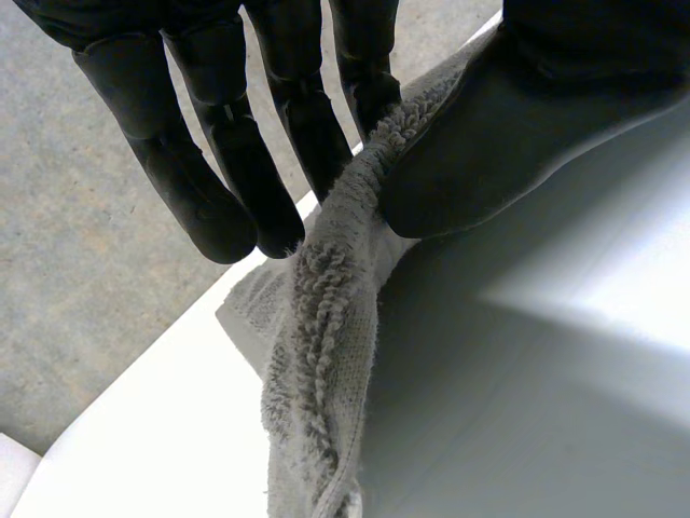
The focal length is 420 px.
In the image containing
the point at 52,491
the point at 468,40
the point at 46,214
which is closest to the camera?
the point at 52,491

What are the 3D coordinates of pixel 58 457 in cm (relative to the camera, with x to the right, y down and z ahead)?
(-33.5, 22.7, 48.9)

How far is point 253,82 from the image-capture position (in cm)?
61.5

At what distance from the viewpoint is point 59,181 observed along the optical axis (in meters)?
0.535

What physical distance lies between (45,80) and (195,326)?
1.156ft

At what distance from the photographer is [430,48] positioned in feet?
2.354

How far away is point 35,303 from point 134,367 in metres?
0.148

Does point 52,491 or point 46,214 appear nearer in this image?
point 52,491

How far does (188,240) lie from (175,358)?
0.623ft

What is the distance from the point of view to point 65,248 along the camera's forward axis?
21.53 inches

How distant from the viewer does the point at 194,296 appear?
61.6cm

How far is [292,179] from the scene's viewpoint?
2.145 ft

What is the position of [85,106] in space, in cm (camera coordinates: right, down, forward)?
(-33.2, -19.9, 53.4)

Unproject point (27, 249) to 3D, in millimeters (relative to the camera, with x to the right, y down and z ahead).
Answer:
(-403, -16, 531)

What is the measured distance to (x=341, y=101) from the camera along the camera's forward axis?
668mm

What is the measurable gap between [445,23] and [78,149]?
0.609 m

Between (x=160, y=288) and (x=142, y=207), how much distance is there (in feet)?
0.378

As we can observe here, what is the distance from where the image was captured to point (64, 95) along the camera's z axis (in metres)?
0.523

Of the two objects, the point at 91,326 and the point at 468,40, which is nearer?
the point at 91,326

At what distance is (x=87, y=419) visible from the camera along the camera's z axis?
1.720 feet

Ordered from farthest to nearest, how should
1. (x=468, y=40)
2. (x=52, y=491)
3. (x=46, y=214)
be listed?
(x=468, y=40) → (x=46, y=214) → (x=52, y=491)

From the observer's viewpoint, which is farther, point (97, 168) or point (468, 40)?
point (468, 40)

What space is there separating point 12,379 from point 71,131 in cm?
32.9
